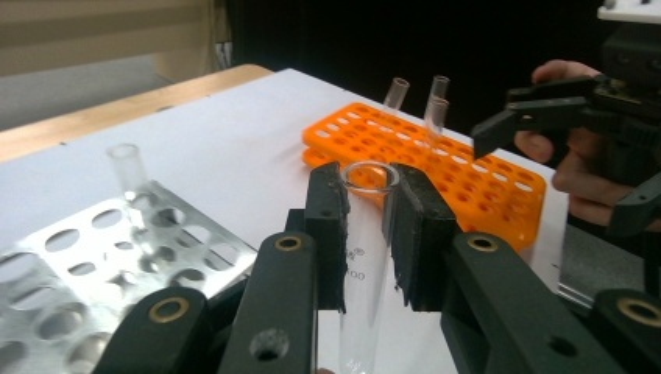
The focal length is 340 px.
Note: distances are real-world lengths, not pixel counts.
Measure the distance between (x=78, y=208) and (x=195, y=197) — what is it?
0.098 metres

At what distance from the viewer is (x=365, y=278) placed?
9.5 centimetres

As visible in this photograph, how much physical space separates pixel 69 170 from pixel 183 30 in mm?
1546

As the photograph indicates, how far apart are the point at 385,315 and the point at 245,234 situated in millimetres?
139

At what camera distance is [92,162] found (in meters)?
0.349

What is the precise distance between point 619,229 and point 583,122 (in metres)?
0.081

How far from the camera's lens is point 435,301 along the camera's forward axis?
8.6 centimetres

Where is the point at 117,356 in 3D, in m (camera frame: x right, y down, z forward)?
(-0.032, 0.025, 0.050)

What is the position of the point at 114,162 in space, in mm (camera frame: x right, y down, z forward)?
(-121, -14, 189)

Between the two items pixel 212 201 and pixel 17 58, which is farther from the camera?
pixel 17 58

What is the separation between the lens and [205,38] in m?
1.721

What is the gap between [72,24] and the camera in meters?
1.270

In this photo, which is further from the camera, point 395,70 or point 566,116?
point 395,70

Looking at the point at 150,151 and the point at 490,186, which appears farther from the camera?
the point at 150,151

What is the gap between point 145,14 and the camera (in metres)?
1.456

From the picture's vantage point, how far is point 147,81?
1.995 m

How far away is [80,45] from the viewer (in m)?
1.324

